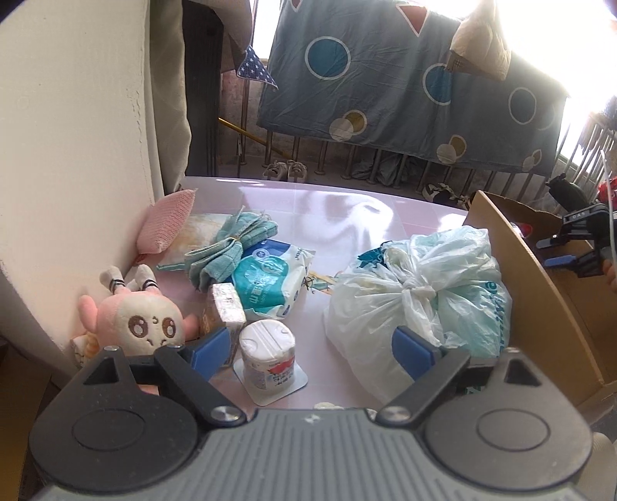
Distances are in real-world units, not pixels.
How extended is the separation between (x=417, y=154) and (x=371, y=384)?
1.41m

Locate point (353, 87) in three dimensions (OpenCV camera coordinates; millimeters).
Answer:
(195, -834, 1178)

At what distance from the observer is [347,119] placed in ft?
4.23

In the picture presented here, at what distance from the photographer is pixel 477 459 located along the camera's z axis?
4.0cm

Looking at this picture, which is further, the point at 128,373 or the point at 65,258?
the point at 65,258

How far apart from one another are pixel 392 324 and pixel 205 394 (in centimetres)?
22.7

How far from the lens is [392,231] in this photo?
0.49m

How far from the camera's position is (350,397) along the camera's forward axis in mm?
269

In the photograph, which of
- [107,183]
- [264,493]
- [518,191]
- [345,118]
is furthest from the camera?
[518,191]

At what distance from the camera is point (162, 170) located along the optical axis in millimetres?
448

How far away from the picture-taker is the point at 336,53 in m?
1.07

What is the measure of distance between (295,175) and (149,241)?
105.0cm

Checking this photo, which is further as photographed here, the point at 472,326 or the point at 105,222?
the point at 105,222

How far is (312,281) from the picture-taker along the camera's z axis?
38.4 cm

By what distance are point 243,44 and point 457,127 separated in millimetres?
1204

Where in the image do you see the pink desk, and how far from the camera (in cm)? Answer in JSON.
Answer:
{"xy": [336, 208], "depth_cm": 51.7}

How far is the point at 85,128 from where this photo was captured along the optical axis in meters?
0.20

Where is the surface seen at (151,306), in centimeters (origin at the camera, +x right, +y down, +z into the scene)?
(-14.9, 4.0, 23.6)
